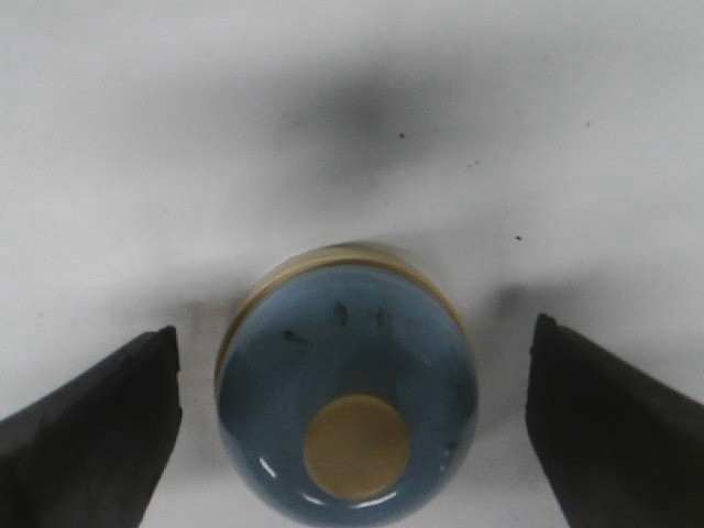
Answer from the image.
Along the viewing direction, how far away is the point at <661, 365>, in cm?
14.8cm

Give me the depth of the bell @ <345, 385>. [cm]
10.3cm

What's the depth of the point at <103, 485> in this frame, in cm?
8.2cm

